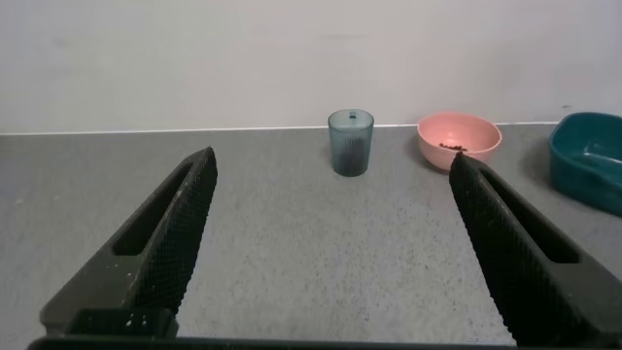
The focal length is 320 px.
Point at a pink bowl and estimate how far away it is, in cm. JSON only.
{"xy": [459, 139], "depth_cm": 64.1}
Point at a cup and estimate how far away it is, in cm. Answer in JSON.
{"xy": [350, 142], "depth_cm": 57.1}
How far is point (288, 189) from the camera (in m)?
0.61
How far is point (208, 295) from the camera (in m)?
0.44
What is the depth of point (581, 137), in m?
0.58
